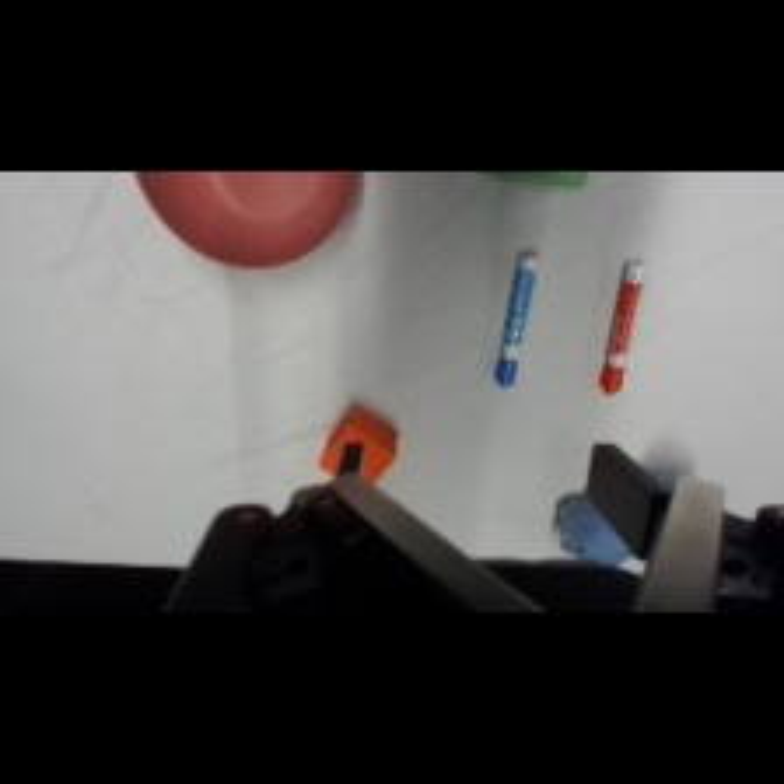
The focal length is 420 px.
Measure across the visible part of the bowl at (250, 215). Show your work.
True size ≈ 14.3 cm
Edges: (162, 220), (344, 220)
Size in pixels = 344 − 162 = 182 px
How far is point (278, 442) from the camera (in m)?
0.453
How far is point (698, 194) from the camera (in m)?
0.368
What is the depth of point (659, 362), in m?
0.415
